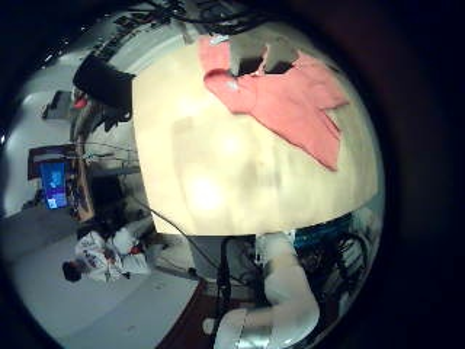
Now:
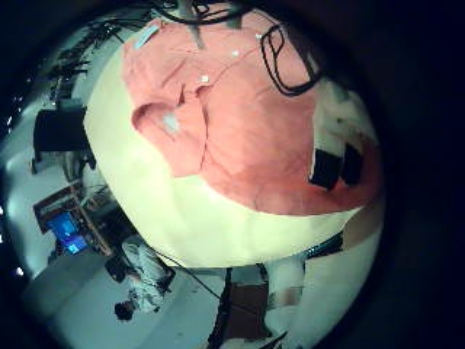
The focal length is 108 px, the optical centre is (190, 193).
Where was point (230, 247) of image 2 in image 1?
[239, 211]
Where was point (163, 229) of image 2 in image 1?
[182, 184]
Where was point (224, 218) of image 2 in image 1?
[244, 180]
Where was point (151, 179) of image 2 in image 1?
[196, 137]
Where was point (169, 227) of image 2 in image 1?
[189, 183]
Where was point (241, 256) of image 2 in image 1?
[246, 224]
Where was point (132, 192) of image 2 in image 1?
[168, 145]
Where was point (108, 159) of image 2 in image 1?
[155, 113]
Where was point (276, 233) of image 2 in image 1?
[279, 203]
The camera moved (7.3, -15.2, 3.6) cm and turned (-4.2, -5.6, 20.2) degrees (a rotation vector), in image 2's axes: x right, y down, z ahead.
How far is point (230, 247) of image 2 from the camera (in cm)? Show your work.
In image 1: (239, 211)
Lens distortion: too large to triangulate
Depth by eye ≈ 23.0 cm
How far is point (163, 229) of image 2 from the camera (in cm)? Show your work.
In image 1: (182, 184)
Lens distortion: small
Without the rotation = (182, 184) rotated by (4.2, 5.6, -20.2) degrees = (188, 178)
Parallax in y = 178 − 229 = -51 px
Pixels from centre = 178 − 193 = -15 px
Depth = (focal length × move down − pixels from centre × move ahead) ÷ parallax = (108 × (-15.2) − (-15) × 3.6) ÷ (-51) = (-1641.6 − (-54)) ÷ (-51) = -1587.6 ÷ (-51) = 31.1 cm
